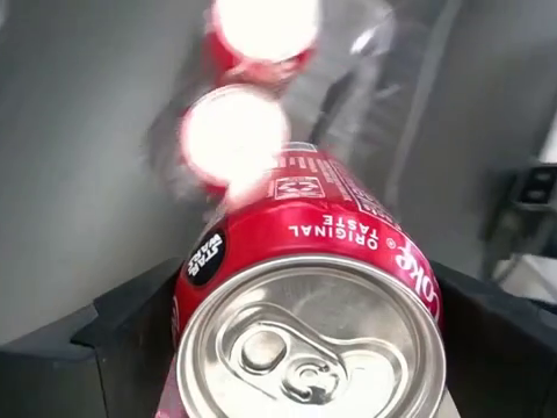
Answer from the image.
depth reading for the red Coca-Cola can at (299, 304): 0.074 metres.
spatial distance pixel (344, 163) to pixel (94, 318): 0.312 metres.
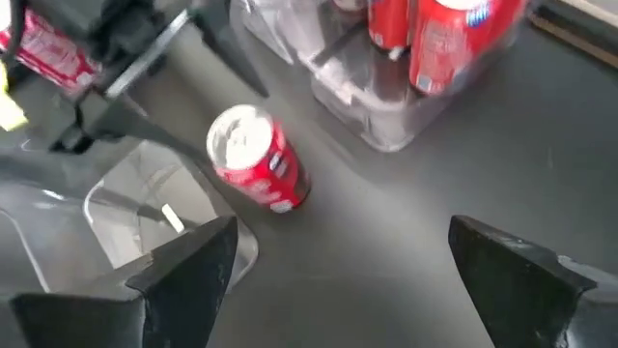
depth reading for pixel (146, 278): 0.062 metres.
spatial distance pixel (271, 306) to pixel (576, 164): 0.333 metres.
